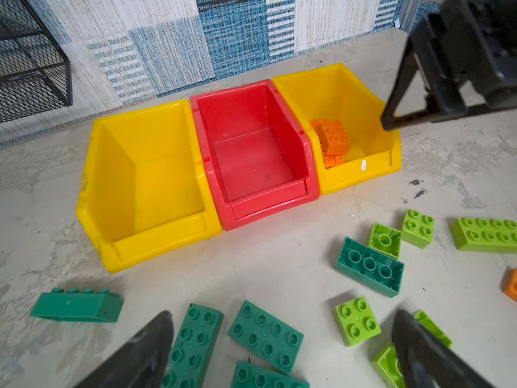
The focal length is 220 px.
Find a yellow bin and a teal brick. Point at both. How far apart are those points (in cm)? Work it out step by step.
Yellow bin: at (145, 210), depth ~ 29.8 cm
Teal brick: at (271, 339), depth ~ 20.0 cm
Offset across the image ~ 19.9 cm
Depth offset = 29.8 - 20.0 = 9.8 cm
Straight-line distance = sqrt(offset across the image**2 + depth offset**2) = sqrt(19.9**2 + 9.8**2) = 22.2 cm
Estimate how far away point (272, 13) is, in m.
0.483
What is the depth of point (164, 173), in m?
0.334
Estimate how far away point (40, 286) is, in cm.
24.9
